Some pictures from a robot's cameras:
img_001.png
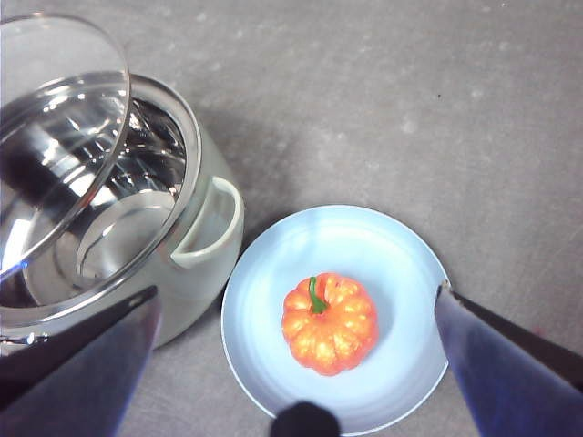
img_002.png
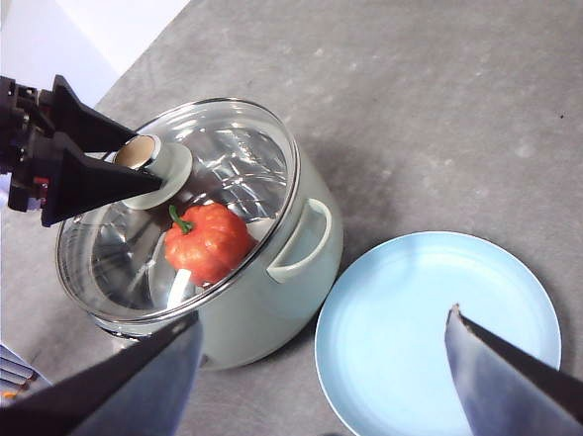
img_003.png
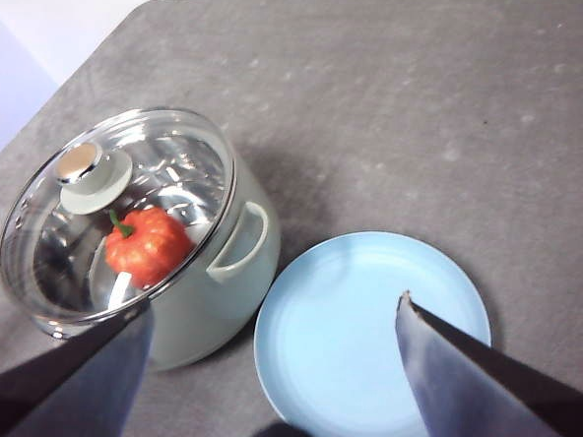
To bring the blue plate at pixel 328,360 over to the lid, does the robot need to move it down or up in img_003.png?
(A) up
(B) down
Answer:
(A)
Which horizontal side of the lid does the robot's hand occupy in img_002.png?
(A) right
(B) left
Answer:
(A)
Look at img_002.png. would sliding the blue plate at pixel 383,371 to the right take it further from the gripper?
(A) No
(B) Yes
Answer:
(B)
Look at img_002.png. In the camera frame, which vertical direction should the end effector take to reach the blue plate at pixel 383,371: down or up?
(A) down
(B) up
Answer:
(A)
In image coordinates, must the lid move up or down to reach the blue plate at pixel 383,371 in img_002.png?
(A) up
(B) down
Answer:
(B)
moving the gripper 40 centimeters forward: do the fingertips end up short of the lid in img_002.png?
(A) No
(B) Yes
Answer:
(A)
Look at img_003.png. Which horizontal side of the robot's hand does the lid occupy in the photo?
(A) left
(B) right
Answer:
(A)
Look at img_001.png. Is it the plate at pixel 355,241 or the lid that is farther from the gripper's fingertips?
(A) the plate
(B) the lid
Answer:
(B)
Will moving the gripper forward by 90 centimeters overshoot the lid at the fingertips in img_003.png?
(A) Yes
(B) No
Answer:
(A)
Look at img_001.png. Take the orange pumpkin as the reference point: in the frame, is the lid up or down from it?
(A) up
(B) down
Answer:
(A)
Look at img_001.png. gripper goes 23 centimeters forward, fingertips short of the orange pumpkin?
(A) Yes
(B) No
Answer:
(B)
